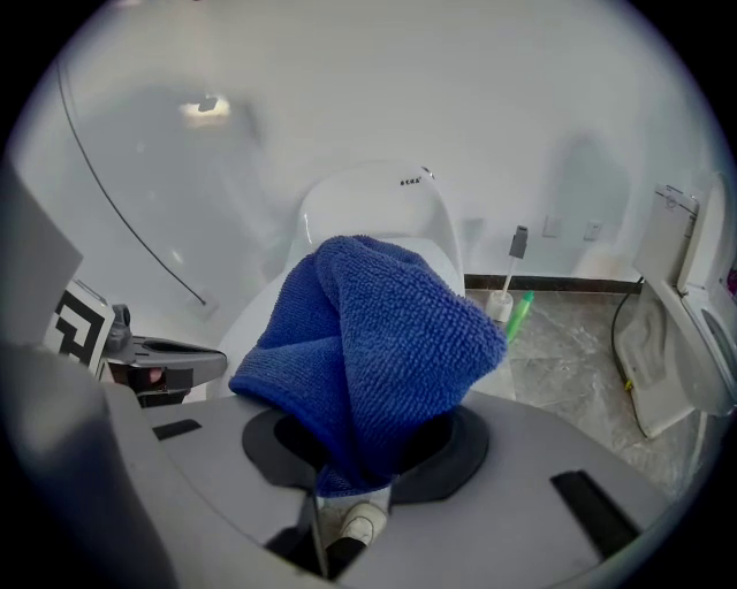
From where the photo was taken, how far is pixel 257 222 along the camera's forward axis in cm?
71.2

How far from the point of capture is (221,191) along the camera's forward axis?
0.53 metres

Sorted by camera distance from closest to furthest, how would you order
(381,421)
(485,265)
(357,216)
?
1. (381,421)
2. (357,216)
3. (485,265)

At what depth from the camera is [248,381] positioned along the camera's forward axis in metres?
0.07

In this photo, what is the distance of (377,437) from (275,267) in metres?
0.93

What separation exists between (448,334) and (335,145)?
31.29 inches

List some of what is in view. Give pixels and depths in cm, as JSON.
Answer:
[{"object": "small white floor holder", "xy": [499, 307], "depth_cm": 62.9}, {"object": "toilet brush", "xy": [516, 247], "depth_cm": 47.9}, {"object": "bunched blue microfibre cloth", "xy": [369, 346], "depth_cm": 7.9}]

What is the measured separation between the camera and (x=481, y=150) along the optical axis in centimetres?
44.5

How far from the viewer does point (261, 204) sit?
720mm

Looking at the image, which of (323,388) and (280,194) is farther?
(280,194)

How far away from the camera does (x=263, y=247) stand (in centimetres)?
75.5

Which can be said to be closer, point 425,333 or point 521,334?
point 425,333

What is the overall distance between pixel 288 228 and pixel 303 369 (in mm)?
984

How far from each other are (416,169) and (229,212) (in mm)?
738

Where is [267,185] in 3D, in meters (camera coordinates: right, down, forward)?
(-0.515, -0.538, 0.728)

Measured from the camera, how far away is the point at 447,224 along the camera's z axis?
0.33m

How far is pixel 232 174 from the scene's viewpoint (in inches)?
21.71

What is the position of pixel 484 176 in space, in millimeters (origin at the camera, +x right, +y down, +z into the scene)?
(426, -427, 505)
